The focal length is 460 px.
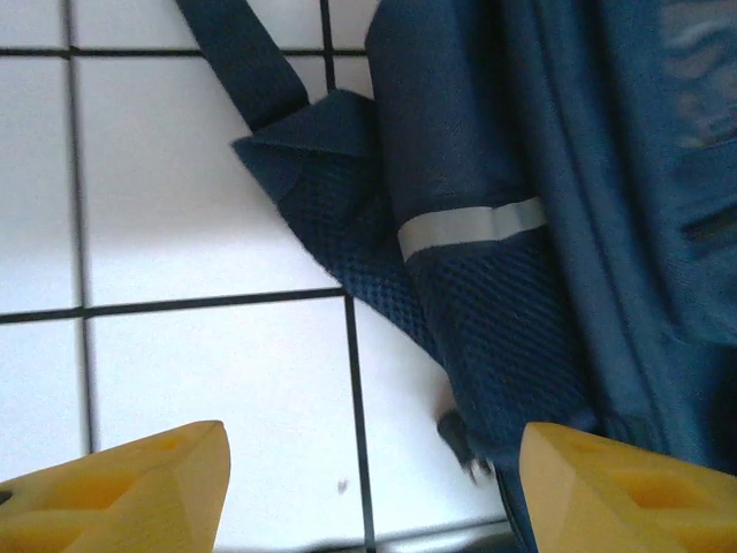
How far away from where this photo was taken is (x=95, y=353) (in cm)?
16.7

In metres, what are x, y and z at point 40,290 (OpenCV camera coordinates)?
(-0.120, 0.004, 0.166)

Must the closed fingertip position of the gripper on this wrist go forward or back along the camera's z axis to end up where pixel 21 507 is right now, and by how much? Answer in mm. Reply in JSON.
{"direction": "back", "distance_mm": 34}

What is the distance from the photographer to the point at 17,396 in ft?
0.533

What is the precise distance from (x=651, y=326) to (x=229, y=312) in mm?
145

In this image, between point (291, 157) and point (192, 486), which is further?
point (291, 157)

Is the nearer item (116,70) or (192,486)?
(192,486)

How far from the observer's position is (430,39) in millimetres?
141

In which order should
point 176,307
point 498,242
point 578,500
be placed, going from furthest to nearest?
1. point 176,307
2. point 498,242
3. point 578,500

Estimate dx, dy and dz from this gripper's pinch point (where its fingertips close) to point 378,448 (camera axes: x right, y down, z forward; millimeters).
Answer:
(3, 33, 87)

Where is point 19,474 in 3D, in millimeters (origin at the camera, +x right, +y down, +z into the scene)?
(-124, 69, 161)

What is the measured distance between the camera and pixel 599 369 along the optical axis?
0.450ft

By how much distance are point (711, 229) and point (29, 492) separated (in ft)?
0.578

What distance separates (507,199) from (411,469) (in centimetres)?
11.2

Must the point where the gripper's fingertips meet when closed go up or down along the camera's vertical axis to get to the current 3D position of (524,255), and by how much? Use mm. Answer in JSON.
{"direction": "up", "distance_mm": 42}

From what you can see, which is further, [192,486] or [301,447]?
[301,447]

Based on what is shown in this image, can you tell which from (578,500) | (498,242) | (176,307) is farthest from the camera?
(176,307)

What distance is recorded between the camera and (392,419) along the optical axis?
0.182 m

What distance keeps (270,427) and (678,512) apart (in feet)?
0.465

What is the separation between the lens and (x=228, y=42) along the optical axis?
0.585ft

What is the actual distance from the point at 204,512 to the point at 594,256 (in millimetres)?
120

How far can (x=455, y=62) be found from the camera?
0.462 feet

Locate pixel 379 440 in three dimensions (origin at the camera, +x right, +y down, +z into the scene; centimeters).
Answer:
(0.5, 6.4, 18.1)

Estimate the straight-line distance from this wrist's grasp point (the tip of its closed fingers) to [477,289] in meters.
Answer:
0.062

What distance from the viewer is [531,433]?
0.089 metres

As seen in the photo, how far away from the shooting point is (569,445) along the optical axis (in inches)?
3.10

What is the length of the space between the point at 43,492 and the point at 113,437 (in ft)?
0.383
